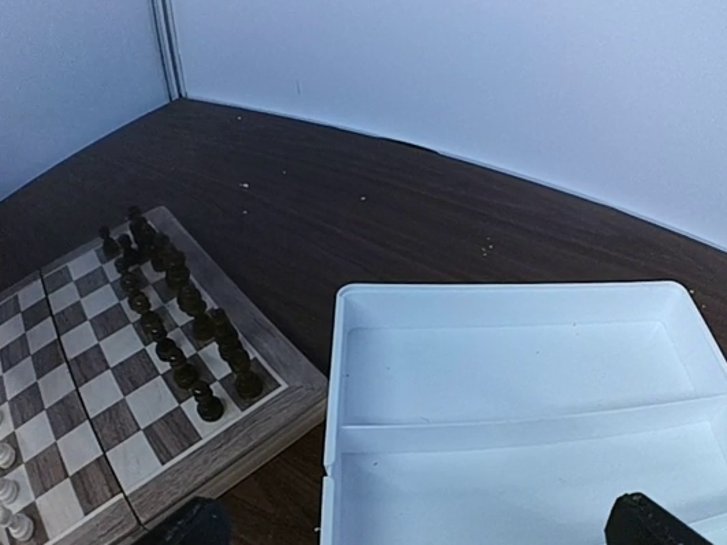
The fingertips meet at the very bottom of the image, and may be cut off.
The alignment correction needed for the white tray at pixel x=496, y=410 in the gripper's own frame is 53 millimeters to the right and 105 millimeters down.
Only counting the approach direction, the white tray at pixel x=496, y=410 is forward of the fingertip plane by 171 millimeters.
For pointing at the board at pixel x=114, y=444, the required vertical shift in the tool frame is down.
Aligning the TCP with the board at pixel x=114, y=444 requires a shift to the left.
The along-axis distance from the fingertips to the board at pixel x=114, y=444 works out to 107 millimeters.
